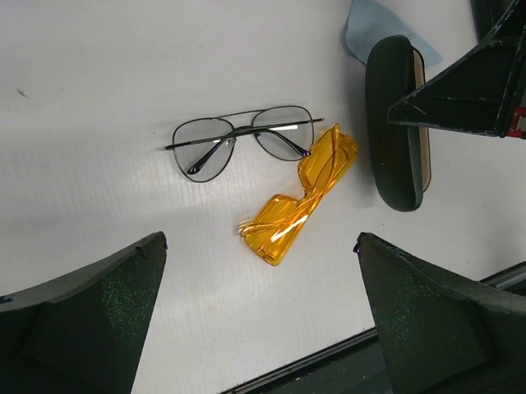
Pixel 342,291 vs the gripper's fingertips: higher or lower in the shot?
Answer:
lower
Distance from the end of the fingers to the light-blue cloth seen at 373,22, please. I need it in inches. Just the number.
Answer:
11.9
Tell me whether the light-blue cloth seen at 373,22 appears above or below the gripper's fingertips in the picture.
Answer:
above
